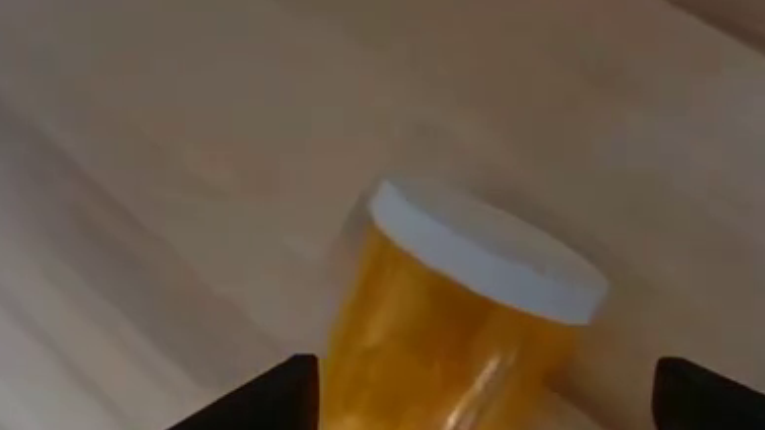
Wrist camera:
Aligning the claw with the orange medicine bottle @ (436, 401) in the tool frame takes 1 centimeter to the left and 1 centimeter down.
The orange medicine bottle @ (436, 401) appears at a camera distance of 12 centimeters.
